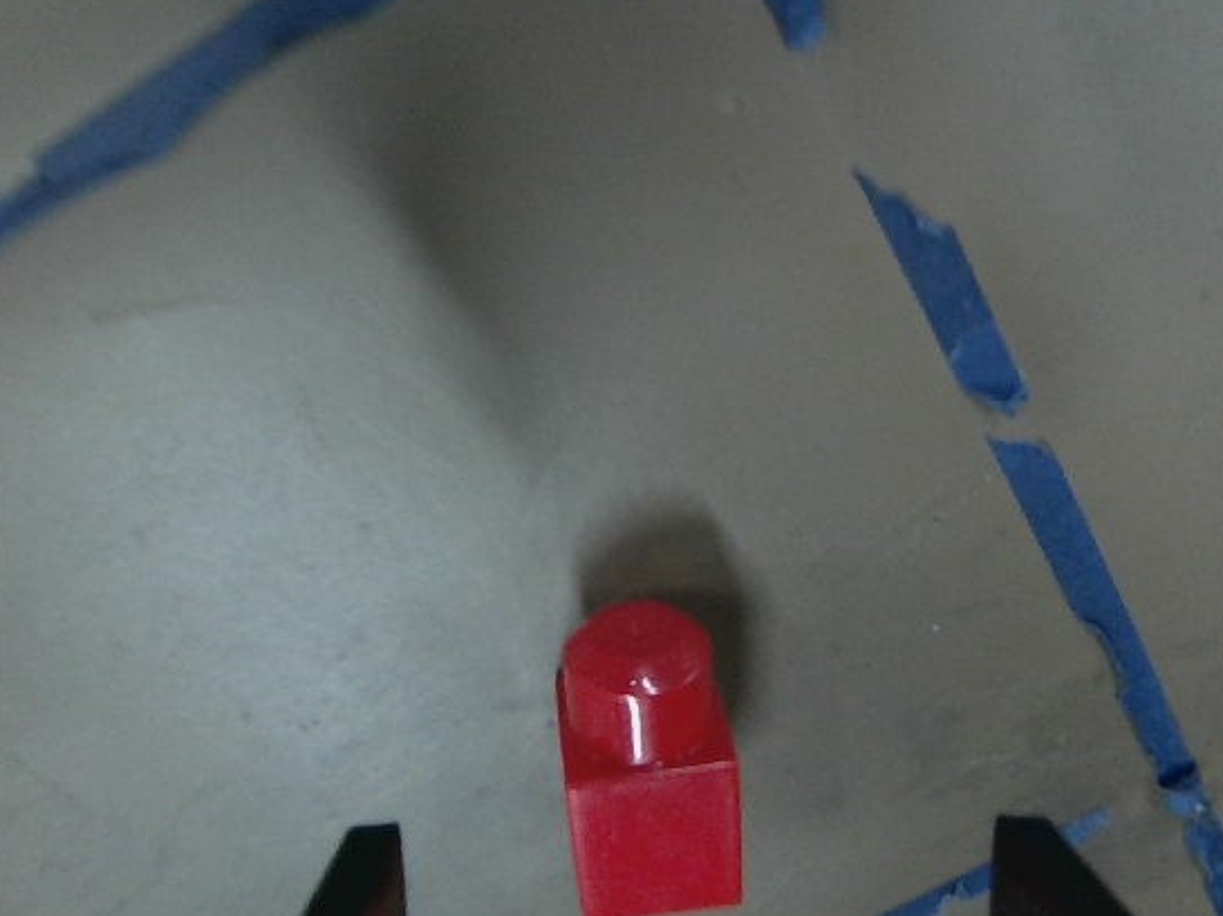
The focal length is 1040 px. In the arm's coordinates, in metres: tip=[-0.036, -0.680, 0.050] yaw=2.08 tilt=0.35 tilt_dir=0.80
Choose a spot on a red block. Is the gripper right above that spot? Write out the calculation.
Red block: pixel (650, 798)
Going straight down, the gripper lands at: (669, 750)
Offset right in the picture ≈ -0.004 m
Offset up in the picture ≈ -0.011 m
Picture right, in the arm's axes = (cos(yaw), sin(yaw)) = (cos(2.08), sin(2.08)) = (-0.487, 0.873)
Picture up, in the arm's axes = (-sin(yaw), cos(yaw)) = (-0.873, -0.487)
Move = offset right × picture right + offset up × picture up = -0.004 × (-0.487, 0.873) + (-0.011) × (-0.873, -0.487) = (0.012, 0.002) m
Goal = tip + move = (-0.036, -0.680) + (0.012, 0.002) = (-0.024, -0.678) m
Length of the move = √(0.012² + 0.002²) = 0.012 m
Lined up (within 0.02 m)? 0.012 < 0.02, so yes
